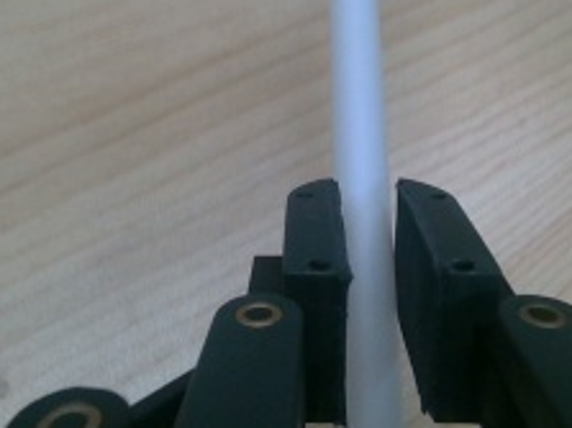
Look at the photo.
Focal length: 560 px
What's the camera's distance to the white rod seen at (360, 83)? roughly 110 mm
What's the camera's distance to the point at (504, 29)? roughly 188 mm
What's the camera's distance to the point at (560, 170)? roughly 166 mm
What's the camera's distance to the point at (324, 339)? roughly 80 mm
